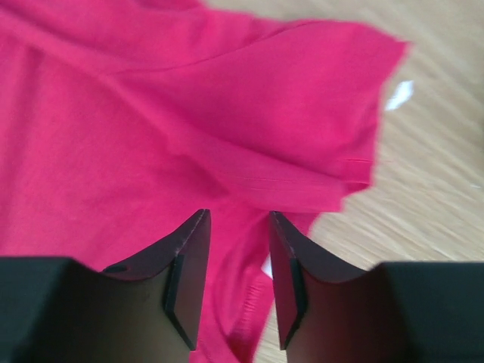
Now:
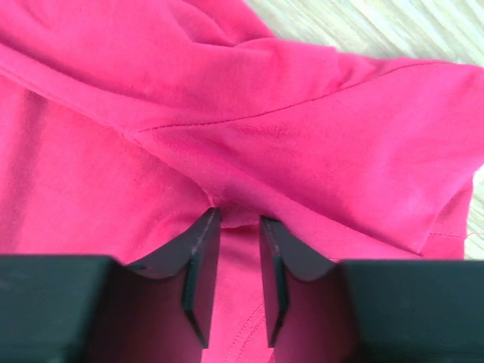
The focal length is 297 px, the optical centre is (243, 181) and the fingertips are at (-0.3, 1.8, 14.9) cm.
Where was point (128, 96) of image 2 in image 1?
[98, 49]
